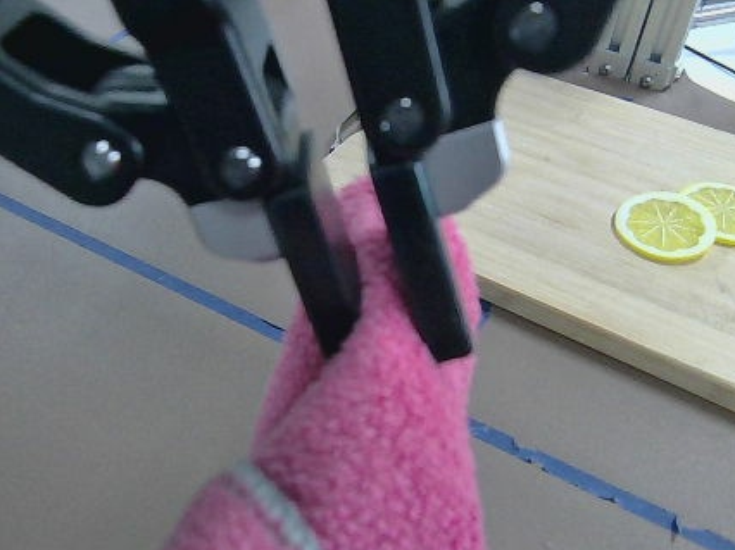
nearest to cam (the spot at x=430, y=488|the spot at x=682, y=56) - The spot at x=430, y=488
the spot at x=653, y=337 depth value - 438 millimeters
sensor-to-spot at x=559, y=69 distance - 112 millimeters
